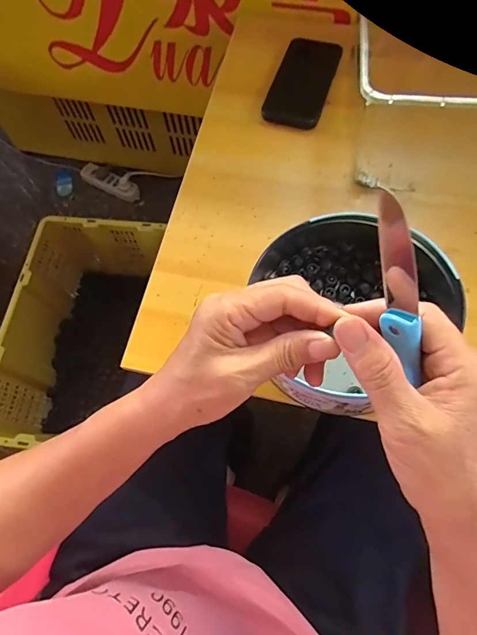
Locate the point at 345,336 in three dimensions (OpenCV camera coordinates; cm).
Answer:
(5.8, 1.0, 21.0)

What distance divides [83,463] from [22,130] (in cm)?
117.8

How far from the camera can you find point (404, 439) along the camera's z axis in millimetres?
195

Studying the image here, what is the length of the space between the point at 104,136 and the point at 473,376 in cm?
112.0

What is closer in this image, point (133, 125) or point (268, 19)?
point (268, 19)

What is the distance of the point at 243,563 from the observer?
0.40m

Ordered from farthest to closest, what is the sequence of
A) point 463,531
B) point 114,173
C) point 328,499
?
point 114,173 > point 328,499 > point 463,531

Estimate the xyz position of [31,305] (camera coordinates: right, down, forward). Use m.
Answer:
(-0.429, -0.026, 0.810)

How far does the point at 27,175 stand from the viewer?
46.67 inches

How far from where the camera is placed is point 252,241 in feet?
1.55

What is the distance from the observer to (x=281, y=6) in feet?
1.99

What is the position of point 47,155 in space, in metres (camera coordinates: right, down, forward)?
(-0.566, -0.483, 1.157)

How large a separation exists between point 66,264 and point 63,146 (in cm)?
41.1

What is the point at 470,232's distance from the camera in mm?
464

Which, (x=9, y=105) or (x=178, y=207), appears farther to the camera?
(x=9, y=105)

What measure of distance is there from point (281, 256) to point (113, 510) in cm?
35.0

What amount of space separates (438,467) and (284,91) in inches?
20.53

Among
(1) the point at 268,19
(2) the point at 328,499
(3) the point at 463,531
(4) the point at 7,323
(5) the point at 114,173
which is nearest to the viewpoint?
(3) the point at 463,531

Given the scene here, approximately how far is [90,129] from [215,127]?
68.4cm

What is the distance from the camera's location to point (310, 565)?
43.4 cm

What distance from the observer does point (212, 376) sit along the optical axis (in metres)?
0.23

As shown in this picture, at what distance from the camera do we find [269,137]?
0.53 metres

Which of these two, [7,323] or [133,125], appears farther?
[133,125]
